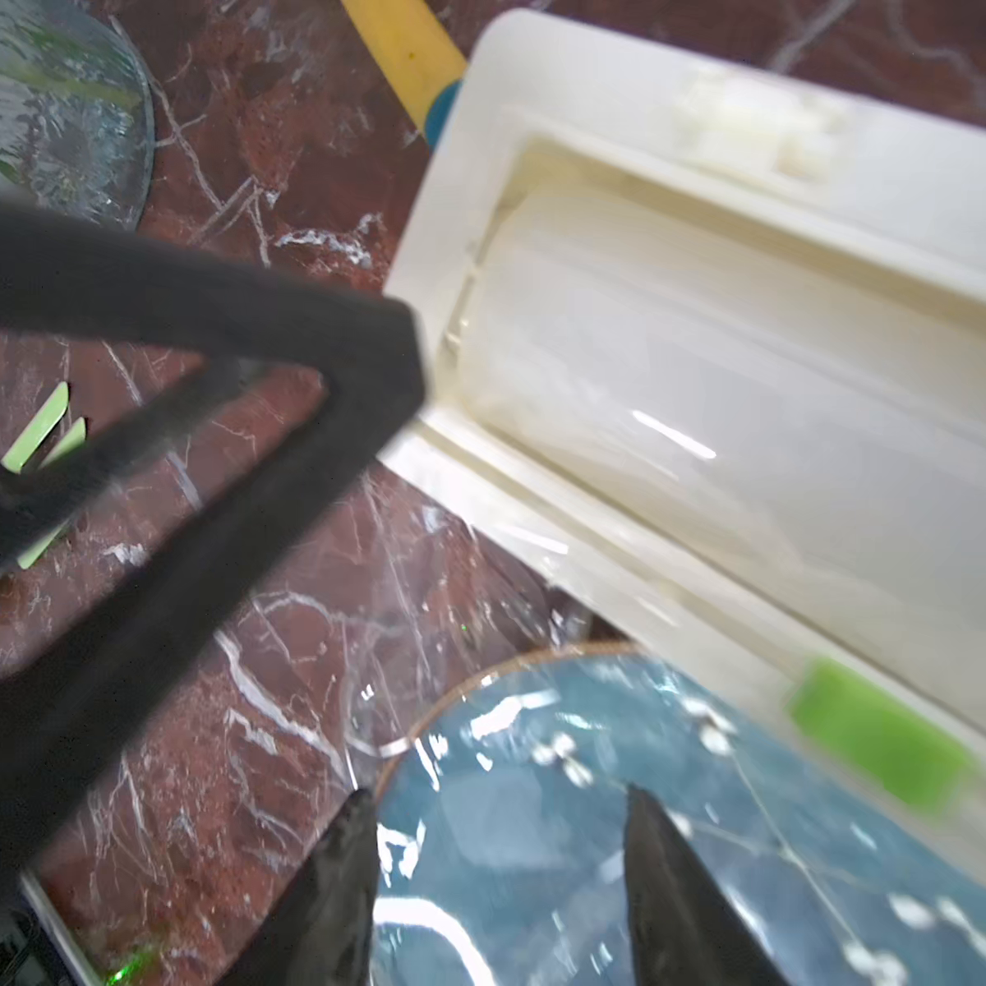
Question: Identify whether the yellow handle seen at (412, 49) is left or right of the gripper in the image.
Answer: Left.

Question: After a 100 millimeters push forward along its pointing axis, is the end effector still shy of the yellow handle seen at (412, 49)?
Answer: Yep.

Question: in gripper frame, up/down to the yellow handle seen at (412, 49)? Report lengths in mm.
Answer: Up: 129 millimeters.

